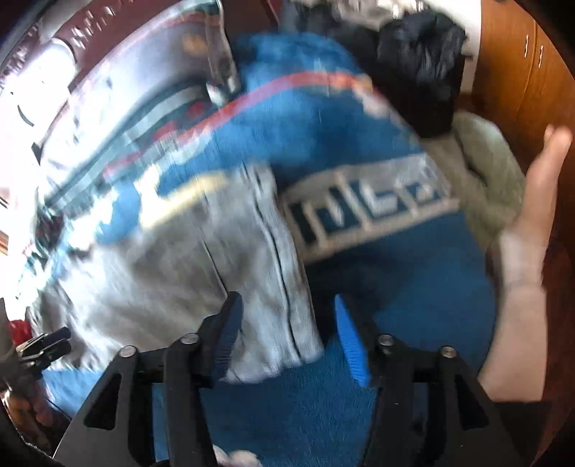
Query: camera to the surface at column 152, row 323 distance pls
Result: 160 millimeters
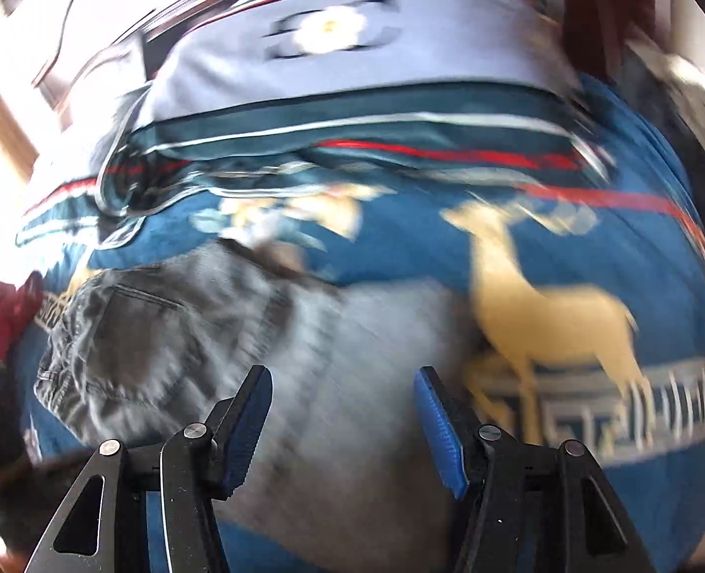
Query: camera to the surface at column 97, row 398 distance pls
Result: 191 millimeters
